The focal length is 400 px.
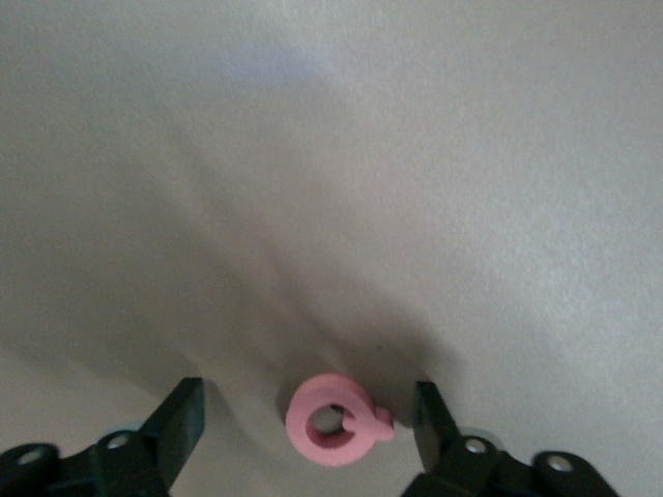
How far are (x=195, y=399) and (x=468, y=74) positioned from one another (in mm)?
143

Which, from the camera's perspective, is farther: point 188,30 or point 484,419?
point 484,419

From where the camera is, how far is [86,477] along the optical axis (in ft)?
0.329

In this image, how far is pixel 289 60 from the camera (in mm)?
127

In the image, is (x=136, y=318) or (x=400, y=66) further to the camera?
(x=136, y=318)

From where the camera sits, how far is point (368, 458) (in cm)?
15.2

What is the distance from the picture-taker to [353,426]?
0.141 metres

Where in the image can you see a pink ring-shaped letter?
(334, 418)

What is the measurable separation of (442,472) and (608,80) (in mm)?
123

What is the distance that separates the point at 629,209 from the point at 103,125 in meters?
0.176

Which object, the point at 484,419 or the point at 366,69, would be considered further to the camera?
the point at 484,419

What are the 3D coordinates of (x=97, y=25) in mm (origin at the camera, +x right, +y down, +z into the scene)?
(-76, -73, 128)

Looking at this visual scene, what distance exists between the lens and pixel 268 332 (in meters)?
0.145

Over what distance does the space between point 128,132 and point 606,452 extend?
204 mm

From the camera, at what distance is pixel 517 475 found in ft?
0.336

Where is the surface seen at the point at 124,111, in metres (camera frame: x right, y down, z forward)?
(-0.070, -0.047, 0.133)

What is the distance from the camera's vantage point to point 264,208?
13.6 cm

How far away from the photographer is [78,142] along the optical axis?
136 millimetres
